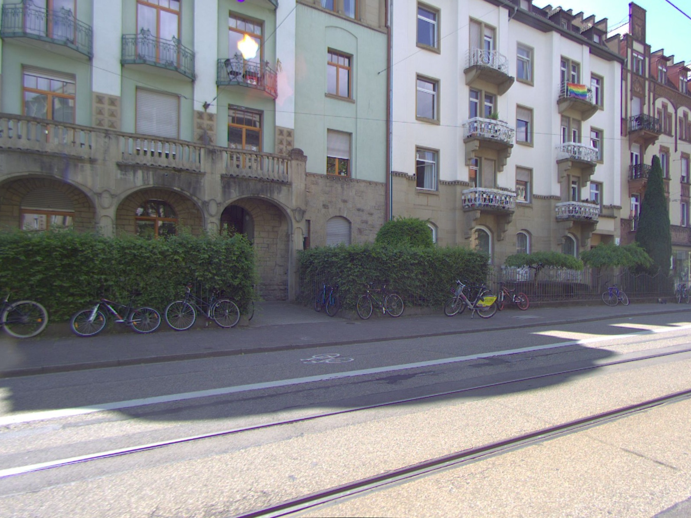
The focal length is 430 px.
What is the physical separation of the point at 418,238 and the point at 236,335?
7786 mm

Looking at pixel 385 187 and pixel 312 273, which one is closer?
pixel 312 273

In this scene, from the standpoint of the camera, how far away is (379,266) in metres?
12.7

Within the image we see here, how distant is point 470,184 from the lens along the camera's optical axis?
23.5 meters

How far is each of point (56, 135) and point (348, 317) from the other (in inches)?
376

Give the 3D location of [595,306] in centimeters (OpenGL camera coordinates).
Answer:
(943, -172, -1589)

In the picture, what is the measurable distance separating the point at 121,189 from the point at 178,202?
7.67 ft

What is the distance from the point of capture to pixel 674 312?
15.1 meters

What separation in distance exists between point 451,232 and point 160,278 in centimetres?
1568

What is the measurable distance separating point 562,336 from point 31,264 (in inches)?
441

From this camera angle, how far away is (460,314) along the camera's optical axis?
13028mm

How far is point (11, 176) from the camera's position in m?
12.6

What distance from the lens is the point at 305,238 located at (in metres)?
18.3

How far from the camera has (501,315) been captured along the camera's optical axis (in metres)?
12.9

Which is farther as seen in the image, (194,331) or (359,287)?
(359,287)

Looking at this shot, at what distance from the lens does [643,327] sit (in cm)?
1099

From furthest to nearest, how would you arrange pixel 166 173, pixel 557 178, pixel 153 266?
1. pixel 557 178
2. pixel 166 173
3. pixel 153 266

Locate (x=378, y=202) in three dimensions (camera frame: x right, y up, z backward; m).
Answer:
(1.58, 2.53, -19.93)

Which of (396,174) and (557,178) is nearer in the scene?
(396,174)

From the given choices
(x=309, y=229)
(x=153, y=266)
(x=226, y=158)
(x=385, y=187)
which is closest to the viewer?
(x=153, y=266)

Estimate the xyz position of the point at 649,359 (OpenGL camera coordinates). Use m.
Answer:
(5.11, -1.62, -7.05)

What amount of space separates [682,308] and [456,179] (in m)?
11.0

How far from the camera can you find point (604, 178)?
29.4m
